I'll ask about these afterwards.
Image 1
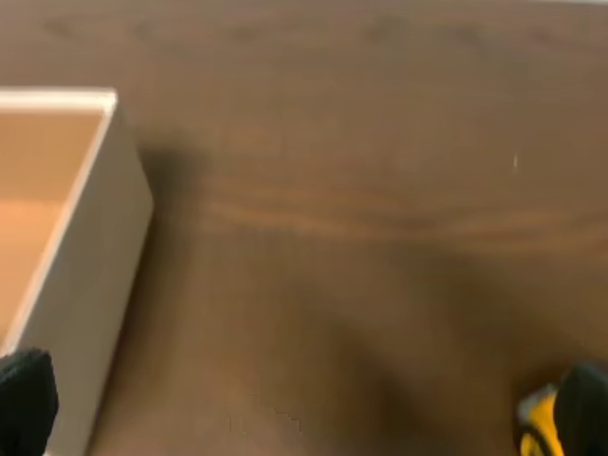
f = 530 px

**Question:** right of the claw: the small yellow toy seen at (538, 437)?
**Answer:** yes

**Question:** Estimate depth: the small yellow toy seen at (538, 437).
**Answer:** 249 millimeters

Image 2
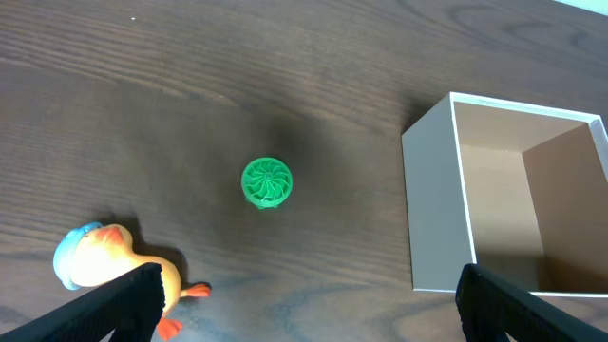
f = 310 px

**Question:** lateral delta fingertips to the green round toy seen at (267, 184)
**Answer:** 39 millimeters to the left

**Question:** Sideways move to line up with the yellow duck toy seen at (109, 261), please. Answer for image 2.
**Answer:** 159 millimeters to the left

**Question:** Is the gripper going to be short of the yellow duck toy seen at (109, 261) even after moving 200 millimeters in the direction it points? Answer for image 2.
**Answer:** no

